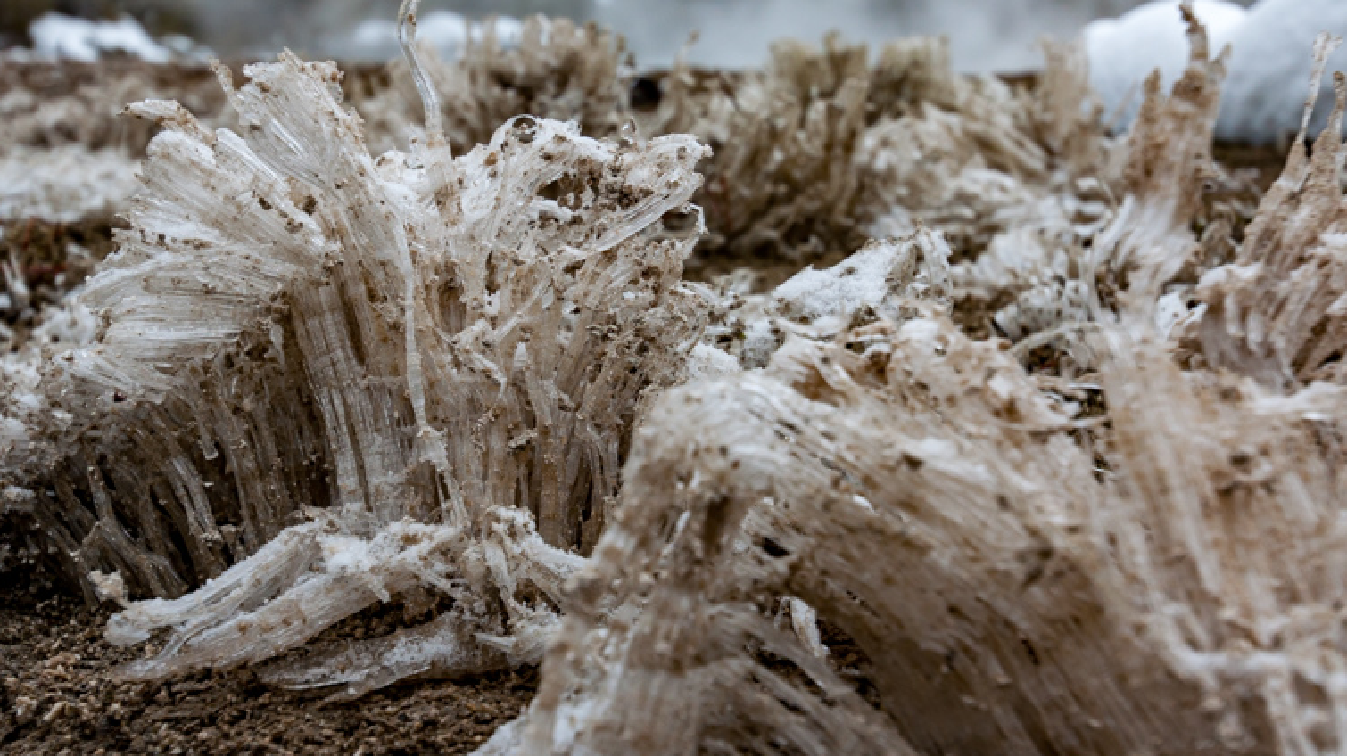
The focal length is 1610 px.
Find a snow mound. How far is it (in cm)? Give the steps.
Position in the image: (1149, 47)
Opposite edges: (1090, 82), (1228, 0)
Apparent size = √((1228 - 1090)² + (82 - 0)²) = 161 px
Physical size ≈ 17.0 cm
Depth = focal length × physical size / apparent size = 1610 × 17.0 / 161 = 170.0 cm
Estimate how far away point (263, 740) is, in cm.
67.9
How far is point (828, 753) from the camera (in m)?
0.590
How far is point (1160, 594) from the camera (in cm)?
55.4
